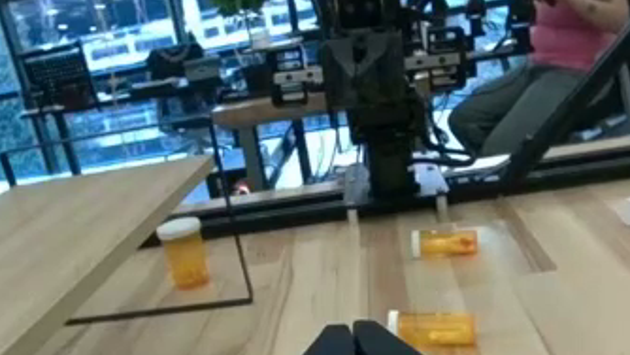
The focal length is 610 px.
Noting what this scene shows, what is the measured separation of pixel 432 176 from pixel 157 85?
3.91 metres

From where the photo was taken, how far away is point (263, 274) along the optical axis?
63.9 cm

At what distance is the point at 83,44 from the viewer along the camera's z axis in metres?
4.37

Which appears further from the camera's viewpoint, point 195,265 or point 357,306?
point 195,265

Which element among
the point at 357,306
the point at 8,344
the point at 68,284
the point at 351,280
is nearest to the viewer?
the point at 8,344

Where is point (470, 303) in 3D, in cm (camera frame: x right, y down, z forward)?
(12.9, 10.5, 50.7)

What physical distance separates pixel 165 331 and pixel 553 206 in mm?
444

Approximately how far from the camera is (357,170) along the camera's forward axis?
849 millimetres

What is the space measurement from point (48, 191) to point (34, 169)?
14.601 feet

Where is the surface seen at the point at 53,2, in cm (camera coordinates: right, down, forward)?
(-184.3, -122.0, 436.2)

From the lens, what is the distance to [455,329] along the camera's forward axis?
1.452 feet

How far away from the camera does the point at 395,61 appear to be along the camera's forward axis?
1.854 feet

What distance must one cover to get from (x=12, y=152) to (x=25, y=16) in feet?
3.19

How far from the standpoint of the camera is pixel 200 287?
631mm

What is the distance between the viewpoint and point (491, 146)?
7.092 ft

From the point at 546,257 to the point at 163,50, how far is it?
13.822 feet

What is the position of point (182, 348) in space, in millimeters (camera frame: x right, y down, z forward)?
(-114, 146, 508)

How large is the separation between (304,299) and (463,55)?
27.0cm

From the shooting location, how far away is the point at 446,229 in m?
0.68

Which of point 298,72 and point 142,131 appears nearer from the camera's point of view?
point 298,72

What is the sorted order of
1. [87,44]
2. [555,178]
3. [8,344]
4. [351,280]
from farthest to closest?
[87,44]
[555,178]
[351,280]
[8,344]

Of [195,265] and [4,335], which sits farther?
[195,265]

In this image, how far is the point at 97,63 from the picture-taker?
172.81 inches
